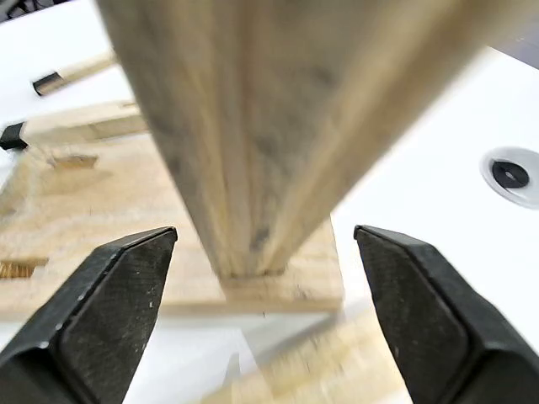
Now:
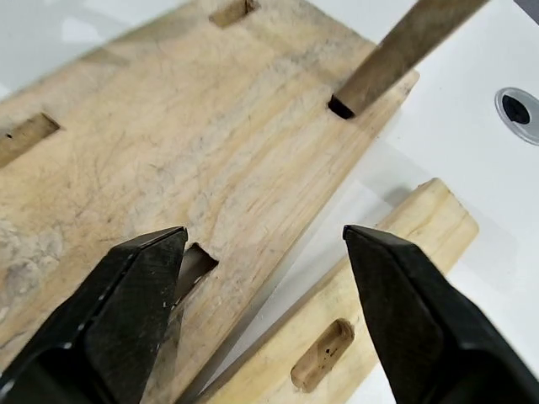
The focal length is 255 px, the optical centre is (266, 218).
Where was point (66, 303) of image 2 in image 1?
on the gripper
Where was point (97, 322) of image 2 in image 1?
on the gripper
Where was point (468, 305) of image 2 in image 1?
on the gripper
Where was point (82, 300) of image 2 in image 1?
on the gripper
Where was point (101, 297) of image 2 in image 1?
on the gripper
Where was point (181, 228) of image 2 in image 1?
on the gripper
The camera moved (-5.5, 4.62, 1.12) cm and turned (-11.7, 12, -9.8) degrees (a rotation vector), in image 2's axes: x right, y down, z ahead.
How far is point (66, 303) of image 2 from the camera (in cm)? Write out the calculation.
Match in image 1: it moves with the camera, so can't triangulate
Depth by eye ≈ 5.6 cm
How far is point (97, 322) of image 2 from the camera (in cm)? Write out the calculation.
Match in image 1: it moves with the camera, so can't triangulate
Depth by eye ≈ 5.4 cm
